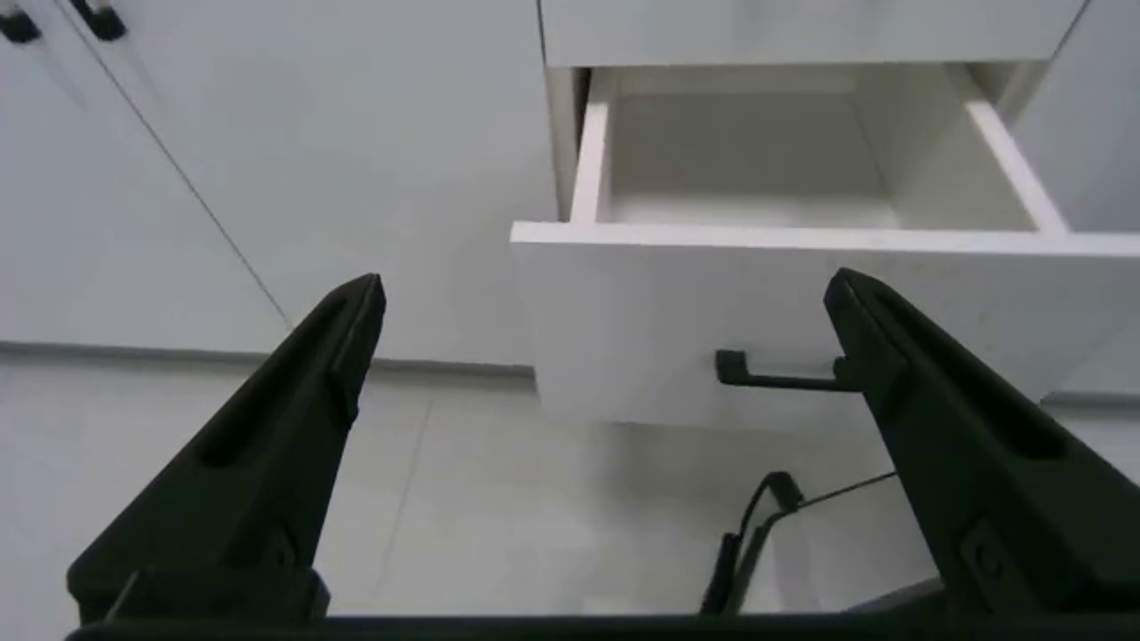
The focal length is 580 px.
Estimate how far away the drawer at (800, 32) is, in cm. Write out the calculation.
Physical size ≈ 37.2 cm
Opposite edges: (544, 32), (1064, 32)
Apparent size = 1064 − 544 = 520 px
Distance from the camera = focal length × physical size ÷ apparent size = 580 × 37.2 ÷ 520 = 41.5 cm
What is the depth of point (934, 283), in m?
0.330
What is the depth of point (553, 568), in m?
0.731
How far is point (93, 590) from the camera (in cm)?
6.4
